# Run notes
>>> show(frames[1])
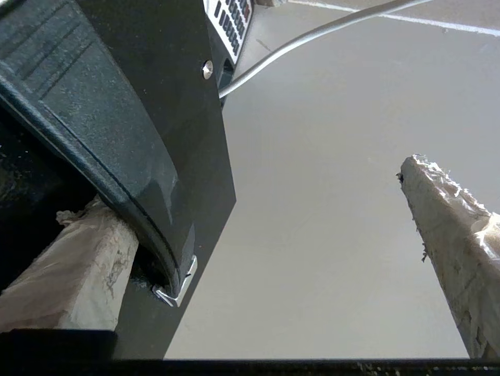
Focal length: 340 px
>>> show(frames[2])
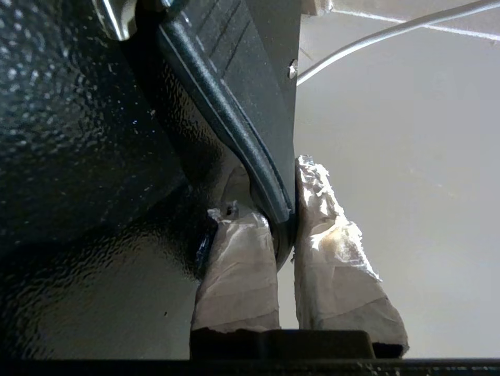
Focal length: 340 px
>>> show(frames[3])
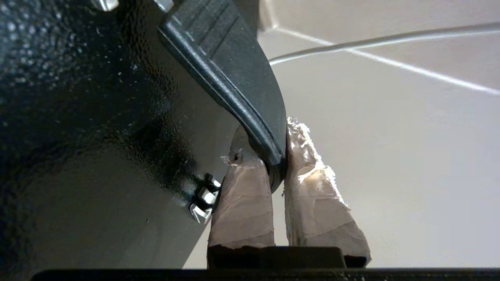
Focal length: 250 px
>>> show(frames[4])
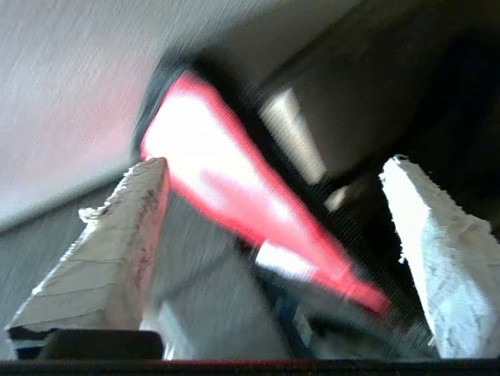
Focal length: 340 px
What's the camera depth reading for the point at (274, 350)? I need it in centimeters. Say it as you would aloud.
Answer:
eighty-two centimetres
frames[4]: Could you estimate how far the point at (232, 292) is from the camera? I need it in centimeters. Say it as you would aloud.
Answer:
seventy-nine centimetres
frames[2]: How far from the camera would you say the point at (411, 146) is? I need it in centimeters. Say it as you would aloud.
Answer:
forty-one centimetres
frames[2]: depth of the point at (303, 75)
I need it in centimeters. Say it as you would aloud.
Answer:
forty-six centimetres
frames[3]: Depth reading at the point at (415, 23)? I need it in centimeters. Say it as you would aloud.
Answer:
thirty-four centimetres
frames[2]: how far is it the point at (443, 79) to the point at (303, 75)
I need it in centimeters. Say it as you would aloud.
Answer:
seventeen centimetres
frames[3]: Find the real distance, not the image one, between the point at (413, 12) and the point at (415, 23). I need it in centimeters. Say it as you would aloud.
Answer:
two centimetres
